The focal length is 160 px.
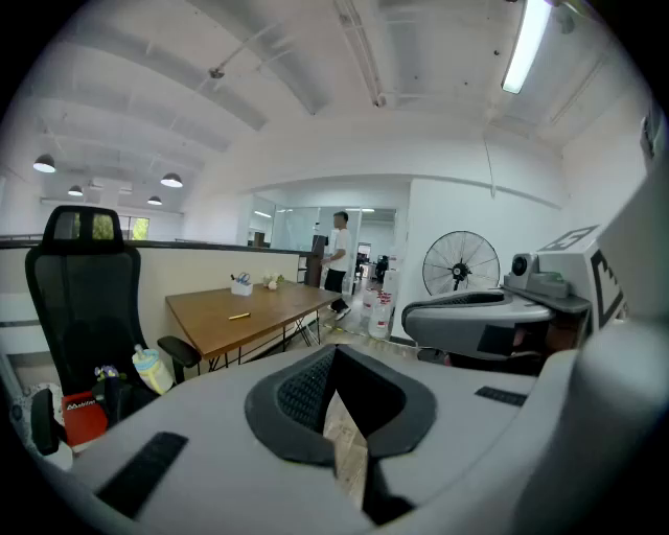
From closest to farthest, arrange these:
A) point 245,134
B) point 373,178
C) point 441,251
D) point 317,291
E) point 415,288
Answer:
point 317,291
point 441,251
point 415,288
point 373,178
point 245,134

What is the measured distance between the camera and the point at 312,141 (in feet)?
7.401

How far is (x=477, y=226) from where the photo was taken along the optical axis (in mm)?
1456

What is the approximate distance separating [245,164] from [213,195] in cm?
131.7

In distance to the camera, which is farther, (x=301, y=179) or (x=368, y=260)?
(x=368, y=260)

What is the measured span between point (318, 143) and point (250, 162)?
67.06 inches

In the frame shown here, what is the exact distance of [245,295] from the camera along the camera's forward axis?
881mm

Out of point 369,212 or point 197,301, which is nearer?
point 197,301

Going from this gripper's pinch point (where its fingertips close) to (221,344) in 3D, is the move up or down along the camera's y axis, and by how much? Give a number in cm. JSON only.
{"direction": "down", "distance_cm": 19.1}

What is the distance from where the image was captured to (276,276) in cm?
113.1

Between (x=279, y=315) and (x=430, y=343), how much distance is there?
0.713 m

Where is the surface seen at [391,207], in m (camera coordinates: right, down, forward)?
(1.379, -1.453, 3.588)

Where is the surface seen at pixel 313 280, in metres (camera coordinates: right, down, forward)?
(-0.321, 0.202, 2.318)

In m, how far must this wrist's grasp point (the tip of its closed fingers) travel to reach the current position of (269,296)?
0.953

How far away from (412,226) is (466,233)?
0.642 m

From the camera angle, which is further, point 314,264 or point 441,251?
point 314,264

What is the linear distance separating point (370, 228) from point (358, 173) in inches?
101.13

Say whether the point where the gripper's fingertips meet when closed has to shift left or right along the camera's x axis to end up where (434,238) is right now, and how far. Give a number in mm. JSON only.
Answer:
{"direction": "right", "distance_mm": 1156}

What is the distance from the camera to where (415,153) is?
5.537ft

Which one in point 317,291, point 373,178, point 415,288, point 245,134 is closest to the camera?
point 317,291

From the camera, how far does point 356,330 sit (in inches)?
85.69

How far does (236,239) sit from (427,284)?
397.1 cm

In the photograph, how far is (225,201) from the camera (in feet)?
10.609

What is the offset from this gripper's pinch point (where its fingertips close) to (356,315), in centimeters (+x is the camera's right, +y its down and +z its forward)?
(39.9, 83.0, 269.8)

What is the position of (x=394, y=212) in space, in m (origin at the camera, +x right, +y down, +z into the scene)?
(1.614, -1.471, 3.991)

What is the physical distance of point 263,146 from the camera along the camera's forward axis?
2679 mm

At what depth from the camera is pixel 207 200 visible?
3439 mm
